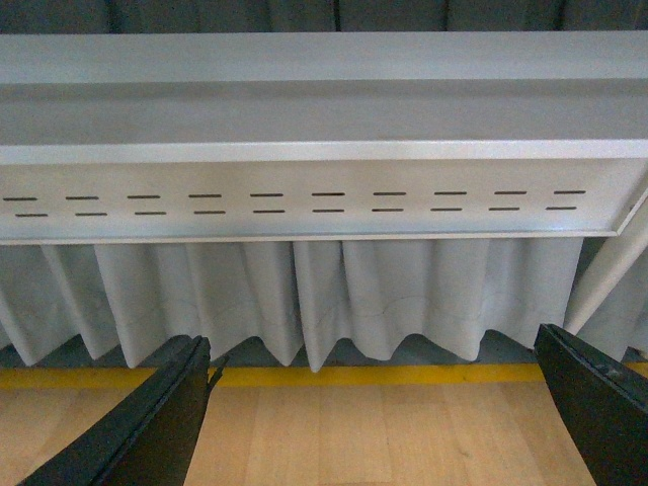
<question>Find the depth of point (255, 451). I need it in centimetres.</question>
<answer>Estimated at 69.6 centimetres.</answer>
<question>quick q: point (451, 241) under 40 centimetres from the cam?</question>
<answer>No</answer>
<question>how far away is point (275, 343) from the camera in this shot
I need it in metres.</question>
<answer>That's 0.707 metres.</answer>
